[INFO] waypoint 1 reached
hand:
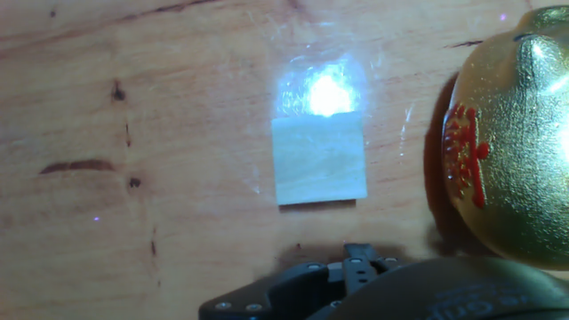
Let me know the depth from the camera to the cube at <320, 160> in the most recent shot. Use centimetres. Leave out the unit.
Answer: 26.4
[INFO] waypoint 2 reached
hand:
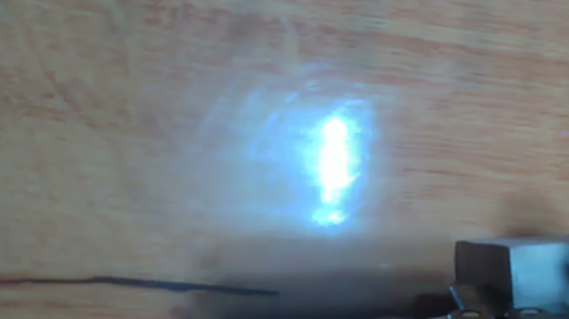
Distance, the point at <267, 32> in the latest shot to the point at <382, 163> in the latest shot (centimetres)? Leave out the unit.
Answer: 6.7
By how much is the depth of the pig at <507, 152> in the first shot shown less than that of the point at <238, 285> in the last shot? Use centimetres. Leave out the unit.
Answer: 3.3
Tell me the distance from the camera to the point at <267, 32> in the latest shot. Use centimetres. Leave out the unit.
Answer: 26.0
